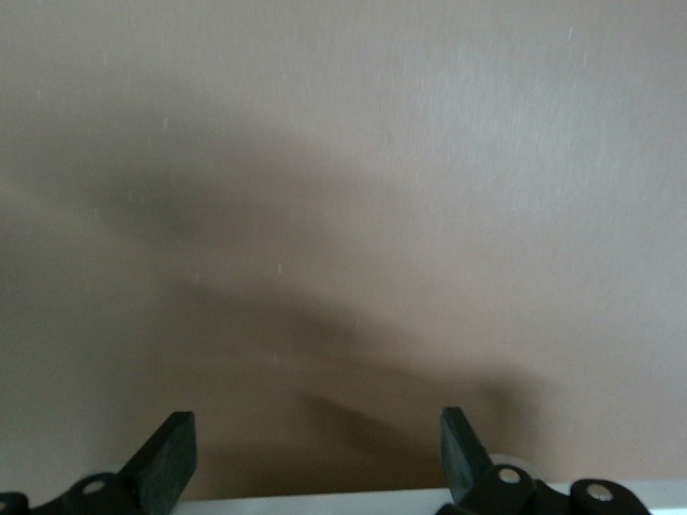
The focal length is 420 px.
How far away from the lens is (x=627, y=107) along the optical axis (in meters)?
0.168

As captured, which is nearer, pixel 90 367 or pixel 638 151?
pixel 638 151

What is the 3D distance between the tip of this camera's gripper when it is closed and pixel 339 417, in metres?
0.049

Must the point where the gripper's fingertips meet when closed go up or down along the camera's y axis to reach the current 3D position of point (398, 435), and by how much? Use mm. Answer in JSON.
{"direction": "down", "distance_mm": 26}

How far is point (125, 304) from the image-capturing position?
0.193m

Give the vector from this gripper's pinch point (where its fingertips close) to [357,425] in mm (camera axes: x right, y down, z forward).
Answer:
(16, 21, 47)

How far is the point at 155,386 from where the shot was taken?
0.672ft

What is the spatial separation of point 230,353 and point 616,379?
7.46 inches

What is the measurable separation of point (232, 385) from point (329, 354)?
51 mm

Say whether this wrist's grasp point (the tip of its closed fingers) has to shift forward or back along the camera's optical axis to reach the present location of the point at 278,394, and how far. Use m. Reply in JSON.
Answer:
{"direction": "forward", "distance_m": 0.042}

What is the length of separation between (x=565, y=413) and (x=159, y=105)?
9.34 inches

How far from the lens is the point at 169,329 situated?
0.196 m

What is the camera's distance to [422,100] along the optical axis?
0.168m

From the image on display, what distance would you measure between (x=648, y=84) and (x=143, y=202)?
21.5cm

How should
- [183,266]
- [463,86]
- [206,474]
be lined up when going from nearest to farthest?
1. [463,86]
2. [183,266]
3. [206,474]

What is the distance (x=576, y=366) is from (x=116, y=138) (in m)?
0.234

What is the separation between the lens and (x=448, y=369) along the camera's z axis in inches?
7.95

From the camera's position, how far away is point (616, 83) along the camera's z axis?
165 mm

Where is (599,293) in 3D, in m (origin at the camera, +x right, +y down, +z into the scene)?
(0.117, 0.014, 0.191)

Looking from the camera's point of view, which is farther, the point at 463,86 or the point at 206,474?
the point at 206,474

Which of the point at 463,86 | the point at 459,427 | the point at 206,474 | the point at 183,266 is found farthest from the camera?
the point at 206,474

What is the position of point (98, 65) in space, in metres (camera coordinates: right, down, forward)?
(-0.099, -0.078, 0.164)

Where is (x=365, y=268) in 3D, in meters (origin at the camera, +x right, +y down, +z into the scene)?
(0.008, 0.003, 0.188)

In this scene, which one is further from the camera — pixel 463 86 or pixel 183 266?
pixel 183 266

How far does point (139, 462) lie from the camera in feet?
0.379

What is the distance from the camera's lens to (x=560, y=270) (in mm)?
188

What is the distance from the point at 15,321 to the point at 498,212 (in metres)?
0.229
